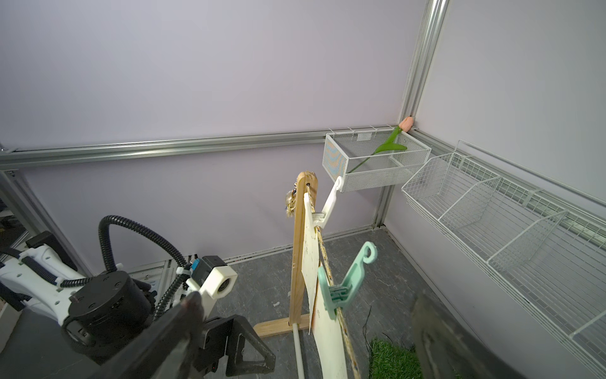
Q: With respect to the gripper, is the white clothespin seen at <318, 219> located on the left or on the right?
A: right
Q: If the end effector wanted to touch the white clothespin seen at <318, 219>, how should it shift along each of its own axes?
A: 1.4 centimeters to the right, 5.1 centimeters down and 13.5 centimeters forward
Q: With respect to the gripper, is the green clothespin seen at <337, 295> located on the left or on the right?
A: right
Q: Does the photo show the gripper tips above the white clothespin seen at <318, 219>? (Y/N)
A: N
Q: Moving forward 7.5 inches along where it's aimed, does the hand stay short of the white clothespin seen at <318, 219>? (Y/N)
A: N
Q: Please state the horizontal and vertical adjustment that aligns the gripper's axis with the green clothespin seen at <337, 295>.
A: 2.5 centimeters to the right and 6.2 centimeters down
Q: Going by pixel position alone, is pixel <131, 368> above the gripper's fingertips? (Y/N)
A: N
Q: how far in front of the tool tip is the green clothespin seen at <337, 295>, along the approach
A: roughly 5.3 centimeters
